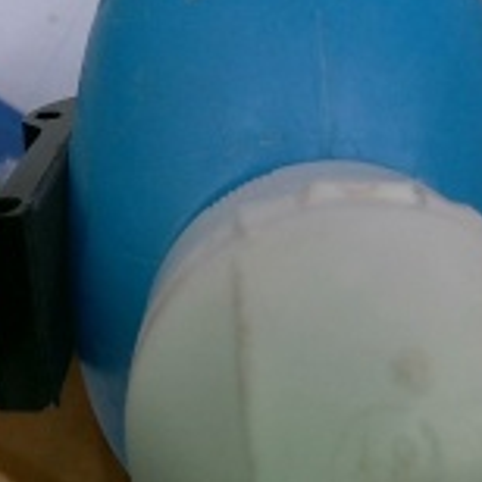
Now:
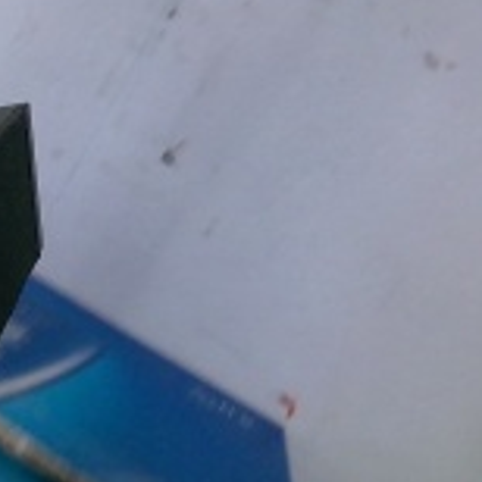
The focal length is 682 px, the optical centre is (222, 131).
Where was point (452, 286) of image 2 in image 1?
hidden
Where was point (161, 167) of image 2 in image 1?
hidden
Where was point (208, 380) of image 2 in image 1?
hidden
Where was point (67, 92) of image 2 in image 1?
out of view
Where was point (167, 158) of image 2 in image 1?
hidden
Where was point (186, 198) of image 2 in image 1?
hidden
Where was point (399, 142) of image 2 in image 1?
hidden
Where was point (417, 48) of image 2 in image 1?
out of view
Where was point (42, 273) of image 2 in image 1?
hidden
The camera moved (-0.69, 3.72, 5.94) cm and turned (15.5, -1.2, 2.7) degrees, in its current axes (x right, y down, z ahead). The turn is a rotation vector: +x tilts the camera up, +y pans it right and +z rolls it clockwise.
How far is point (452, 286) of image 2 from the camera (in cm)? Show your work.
In image 1: hidden, so can't triangulate
Estimated depth ≈ 34.0 cm
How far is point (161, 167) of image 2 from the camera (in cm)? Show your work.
In image 1: hidden, so can't triangulate
Estimated depth ≈ 35.0 cm
